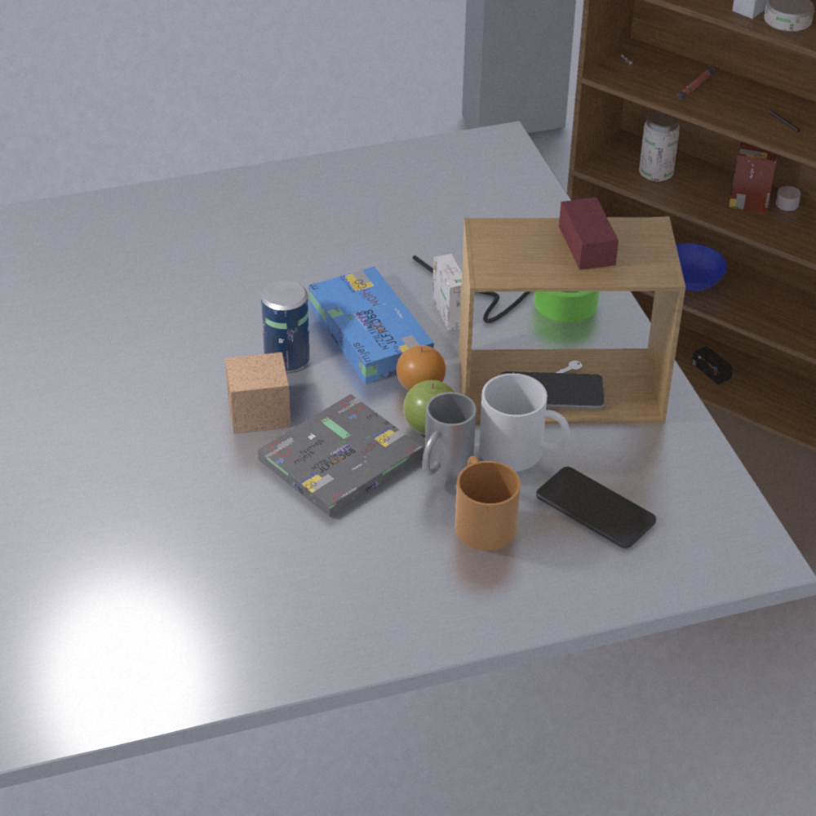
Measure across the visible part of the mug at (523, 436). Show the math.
Actual size ≈ 12.8 cm
Edge pixels: (522, 470), (527, 376)
Size in the image = √((527 − 522)² + (470 − 376)²) = 94 px
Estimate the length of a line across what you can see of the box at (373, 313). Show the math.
Actual size ≈ 11.8 cm
Edge pixels: (335, 342), (397, 297)
Size in the image = √((397 − 335)² + (342 − 297)²) = 77 px
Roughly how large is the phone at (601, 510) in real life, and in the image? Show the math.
Actual size ≈ 15.2 cm
Edge pixels: (548, 480), (643, 534)
Size in the image = √((643 − 548)² + (534 − 480)²) = 109 px
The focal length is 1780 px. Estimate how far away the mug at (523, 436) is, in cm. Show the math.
Distance = focal length × actual size ÷ size in the image = 1780 × 12.8 ÷ 94 = 242.4 cm
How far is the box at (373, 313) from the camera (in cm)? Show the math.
Distance = focal length × actual size ÷ size in the image = 1780 × 11.8 ÷ 77 = 272.8 cm
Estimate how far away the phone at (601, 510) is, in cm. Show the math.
Distance = focal length × actual size ÷ size in the image = 1780 × 15.2 ÷ 109 = 248.2 cm
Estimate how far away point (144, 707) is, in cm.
211.0
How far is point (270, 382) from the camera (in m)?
2.429
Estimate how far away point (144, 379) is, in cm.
254.9
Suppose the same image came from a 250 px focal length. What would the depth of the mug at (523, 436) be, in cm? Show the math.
Distance = focal length × actual size ÷ size in the image = 250 × 12.8 ÷ 94 = 34.0 cm
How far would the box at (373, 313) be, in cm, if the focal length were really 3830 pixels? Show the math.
Distance = focal length × actual size ÷ size in the image = 3830 × 11.8 ÷ 77 = 586.9 cm
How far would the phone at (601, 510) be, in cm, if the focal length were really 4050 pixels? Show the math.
Distance = focal length × actual size ÷ size in the image = 4050 × 15.2 ÷ 109 = 564.8 cm
